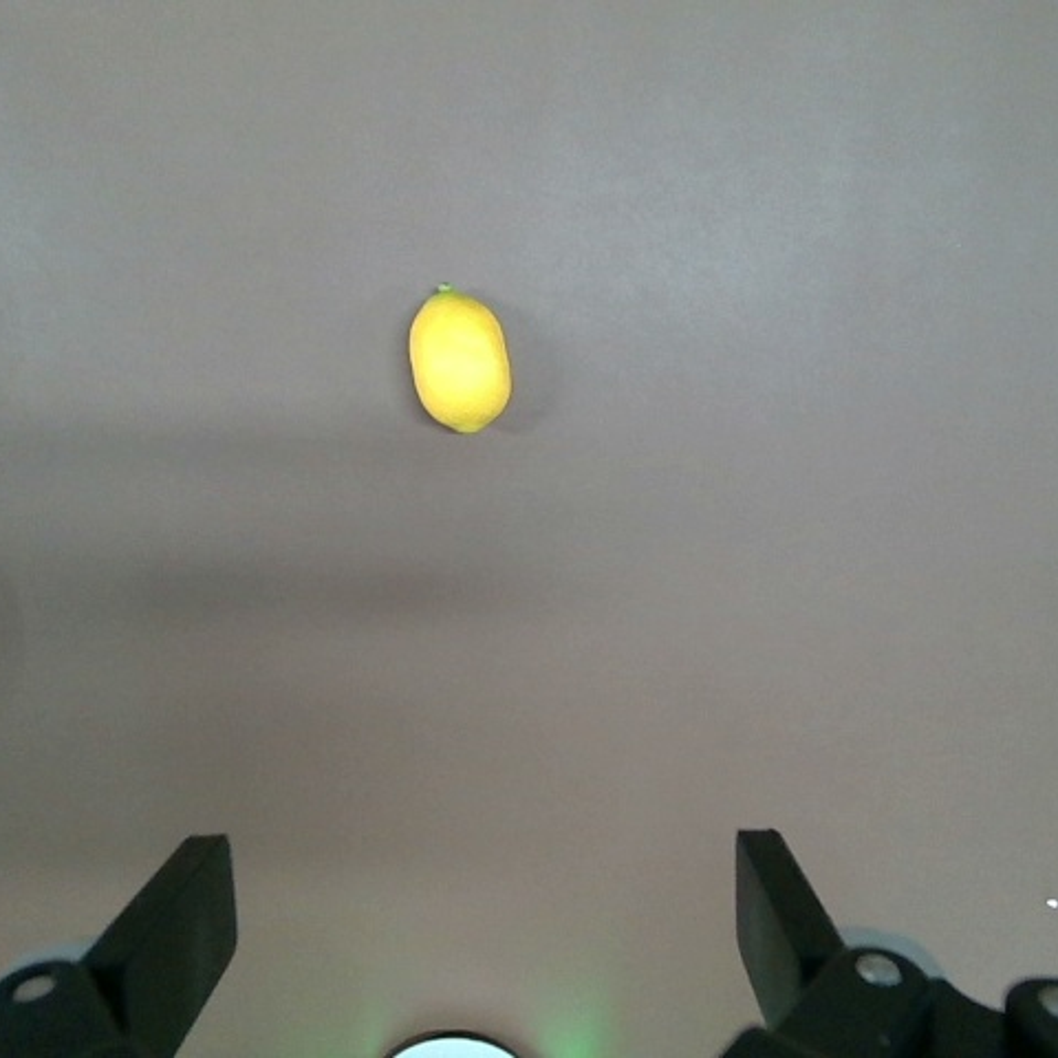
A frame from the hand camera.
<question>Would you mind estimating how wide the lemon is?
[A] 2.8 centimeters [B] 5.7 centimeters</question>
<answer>B</answer>
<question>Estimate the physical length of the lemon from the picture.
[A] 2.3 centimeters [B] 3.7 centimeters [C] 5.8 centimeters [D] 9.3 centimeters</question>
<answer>D</answer>
